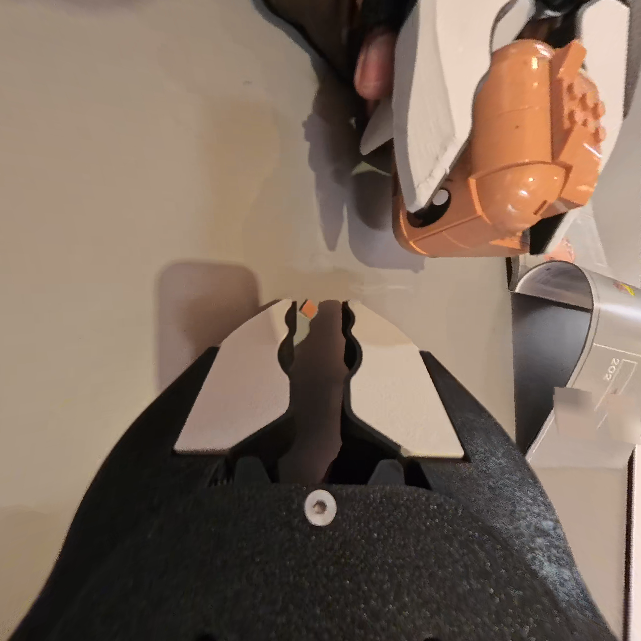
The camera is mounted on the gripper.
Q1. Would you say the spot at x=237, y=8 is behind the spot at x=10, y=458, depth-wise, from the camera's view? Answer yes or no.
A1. yes

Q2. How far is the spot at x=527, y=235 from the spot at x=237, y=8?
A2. 8.7 in

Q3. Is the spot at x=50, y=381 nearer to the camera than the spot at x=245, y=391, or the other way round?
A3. the spot at x=245, y=391

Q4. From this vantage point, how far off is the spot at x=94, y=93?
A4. 5.2 in

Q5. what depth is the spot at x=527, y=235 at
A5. 4.6 in

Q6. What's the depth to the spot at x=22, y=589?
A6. 3.8 in

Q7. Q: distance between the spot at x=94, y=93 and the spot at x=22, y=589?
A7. 8.3 in

